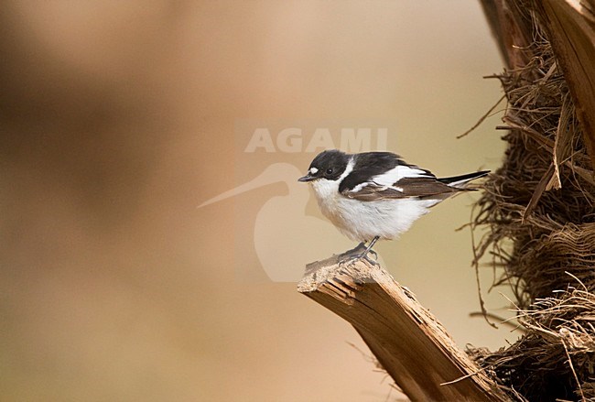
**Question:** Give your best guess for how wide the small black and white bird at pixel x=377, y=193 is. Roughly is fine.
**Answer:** I'd put it at 6 cm.

